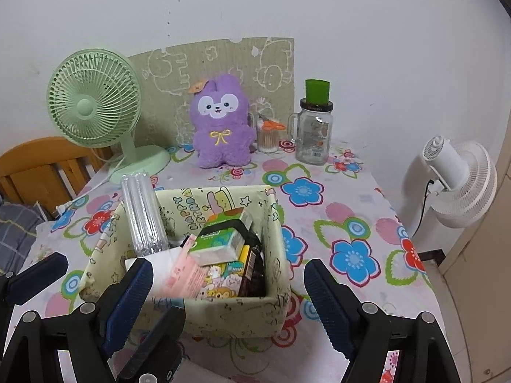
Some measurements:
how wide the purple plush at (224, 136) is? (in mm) 120 mm
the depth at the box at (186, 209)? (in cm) 28.8 cm
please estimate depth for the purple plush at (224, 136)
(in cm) 46.6 cm
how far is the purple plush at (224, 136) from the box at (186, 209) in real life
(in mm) 236 mm
